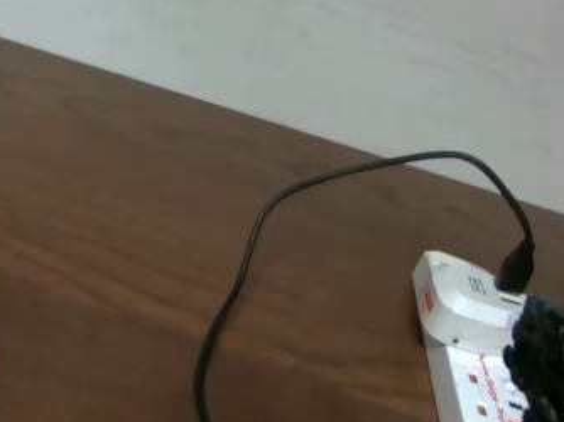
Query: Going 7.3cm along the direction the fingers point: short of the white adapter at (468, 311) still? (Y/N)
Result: Y
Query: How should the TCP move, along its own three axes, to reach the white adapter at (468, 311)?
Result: The gripper should go 14.2cm to the right, 13.9cm down and 18.2cm forward.
